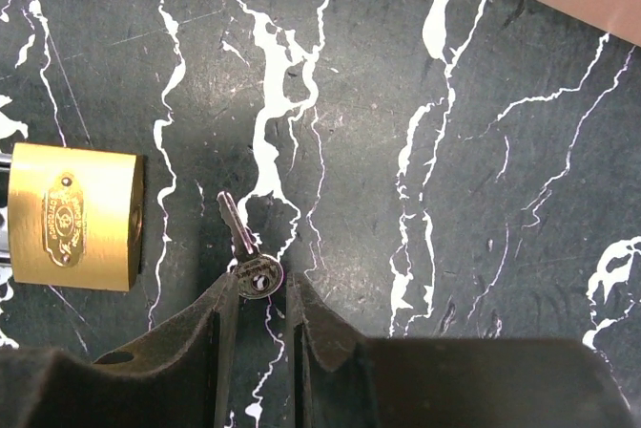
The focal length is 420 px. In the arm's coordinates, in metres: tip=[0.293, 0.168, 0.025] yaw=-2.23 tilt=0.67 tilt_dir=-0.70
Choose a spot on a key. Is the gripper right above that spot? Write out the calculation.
Key: at (259, 271)
Going straight down, the gripper lands at: (260, 273)
Error right in the image ~ 0.000 m
Error up in the image ~ 0.000 m
Image right, in the arm's axes = (cos(yaw), sin(yaw)) = (cos(-2.23), sin(-2.23)) = (-0.612, -0.790)
Image up, in the arm's axes = (-sin(yaw), cos(yaw)) = (0.790, -0.612)
Move = error right * image right + error up * image up = 0.000 * (-0.612, -0.790) + 0.000 * (0.790, -0.612) = (0.000, 0.000) m
New position = tip + move = (0.293, 0.168) + (0.000, 0.000) = (0.293, 0.168) m
Length of the move = sqrt(0.000**2 + 0.000**2) = 0.000 m
Lined up (within 0.02 m)? 0.000 < 0.02, so yes
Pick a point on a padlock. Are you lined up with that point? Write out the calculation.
Padlock: at (74, 210)
Going straight down, the gripper lands at: (260, 273)
Error right in the image ~ -0.059 m
Error up in the image ~ 0.027 m
Image right, in the arm's axes = (cos(yaw), sin(yaw)) = (cos(-2.23), sin(-2.23)) = (-0.612, -0.790)
Image up, in the arm's axes = (-sin(yaw), cos(yaw)) = (0.790, -0.612)
Move = error right * image right + error up * image up = -0.059 * (-0.612, -0.790) + 0.027 * (0.790, -0.612) = (0.057, 0.030) m
New position = tip + move = (0.293, 0.168) + (0.057, 0.030) = (0.350, 0.198) m
Length of the move = sqrt(0.057**2 + 0.030**2) = 0.064 m
Lined up (within 0.02 m)? 0.064 >= 0.02, so no
